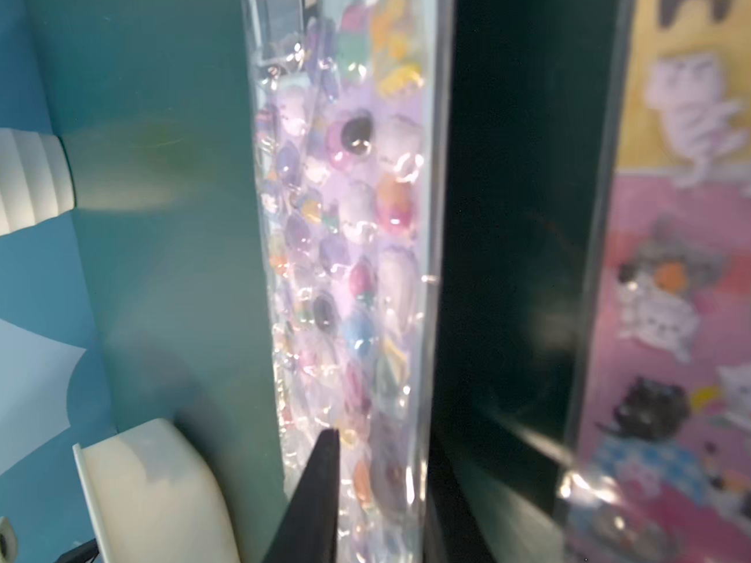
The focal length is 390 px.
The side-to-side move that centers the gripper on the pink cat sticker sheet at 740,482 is 48 mm right.
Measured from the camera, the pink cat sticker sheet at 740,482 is 54 mm away.
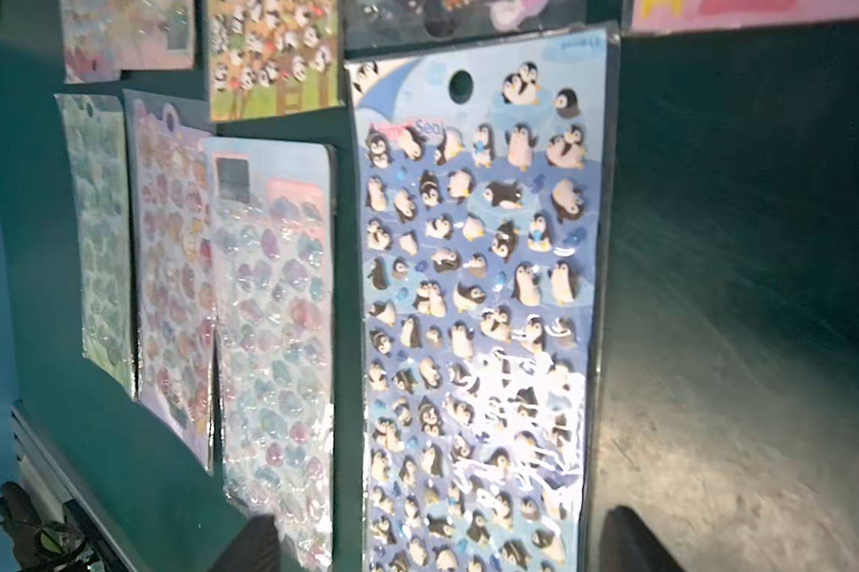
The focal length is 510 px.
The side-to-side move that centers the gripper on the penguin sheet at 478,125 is 13 mm right.
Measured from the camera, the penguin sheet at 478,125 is 162 mm away.
